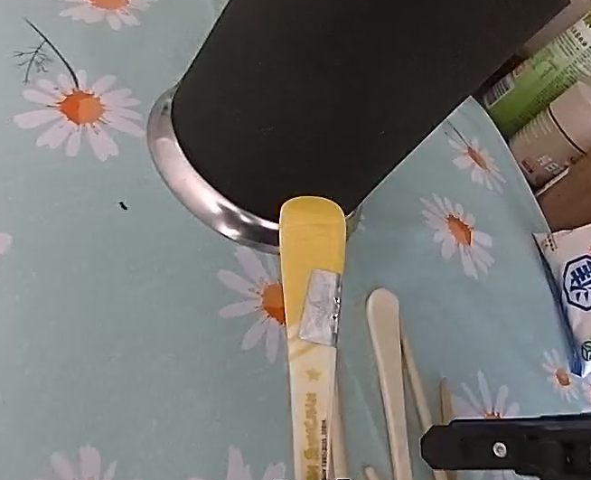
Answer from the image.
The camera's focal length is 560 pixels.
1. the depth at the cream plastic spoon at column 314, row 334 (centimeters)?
about 12.6 centimeters
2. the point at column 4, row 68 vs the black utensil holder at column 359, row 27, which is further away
the point at column 4, row 68
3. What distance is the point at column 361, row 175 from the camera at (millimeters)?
about 241 millimeters
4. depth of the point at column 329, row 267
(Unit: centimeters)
about 13.1 centimeters
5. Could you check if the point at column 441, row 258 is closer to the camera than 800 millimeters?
yep
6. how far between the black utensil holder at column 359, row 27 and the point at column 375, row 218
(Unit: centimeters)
about 14.5 centimeters
